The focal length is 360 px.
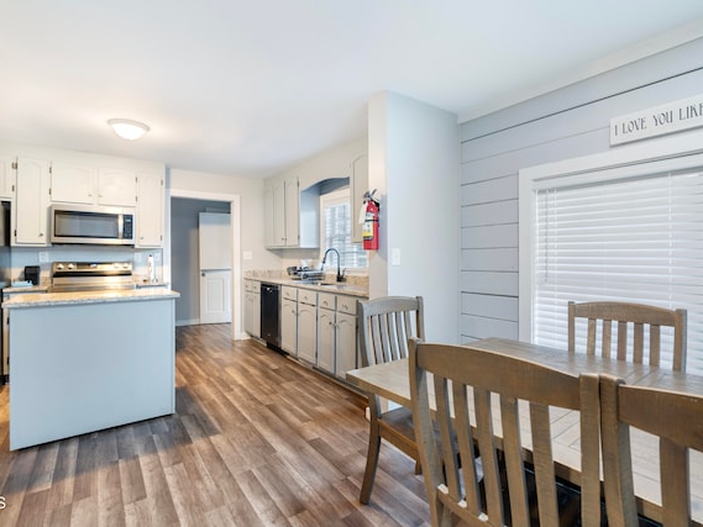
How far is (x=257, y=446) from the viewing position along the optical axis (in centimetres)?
239

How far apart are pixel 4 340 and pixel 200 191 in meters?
2.66

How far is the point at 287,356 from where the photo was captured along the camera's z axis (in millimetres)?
4488

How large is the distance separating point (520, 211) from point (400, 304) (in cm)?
130

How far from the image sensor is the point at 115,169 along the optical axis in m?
4.42

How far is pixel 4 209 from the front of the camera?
3.85 m

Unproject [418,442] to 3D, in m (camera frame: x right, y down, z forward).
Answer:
(0.19, 0.51, 1.03)

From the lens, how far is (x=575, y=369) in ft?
4.75

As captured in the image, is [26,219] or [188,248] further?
[188,248]

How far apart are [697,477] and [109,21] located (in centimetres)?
289

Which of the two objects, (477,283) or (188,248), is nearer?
(477,283)

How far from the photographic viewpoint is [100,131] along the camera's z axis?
11.7ft

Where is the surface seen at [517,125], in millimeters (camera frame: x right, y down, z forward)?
(1231, -1028, 2659)

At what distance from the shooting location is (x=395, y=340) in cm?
197

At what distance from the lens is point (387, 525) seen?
5.49 ft

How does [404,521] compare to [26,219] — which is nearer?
[404,521]

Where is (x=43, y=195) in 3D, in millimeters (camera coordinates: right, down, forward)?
(-3361, -745, 4057)

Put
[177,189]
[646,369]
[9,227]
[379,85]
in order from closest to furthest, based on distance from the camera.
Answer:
[646,369] → [379,85] → [9,227] → [177,189]

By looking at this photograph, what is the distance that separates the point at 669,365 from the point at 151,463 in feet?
10.1

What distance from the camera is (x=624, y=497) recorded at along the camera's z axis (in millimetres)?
648

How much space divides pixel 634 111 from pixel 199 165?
459cm

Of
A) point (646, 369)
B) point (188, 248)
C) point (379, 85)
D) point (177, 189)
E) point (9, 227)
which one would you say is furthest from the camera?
point (188, 248)

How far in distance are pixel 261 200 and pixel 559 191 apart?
4.29m
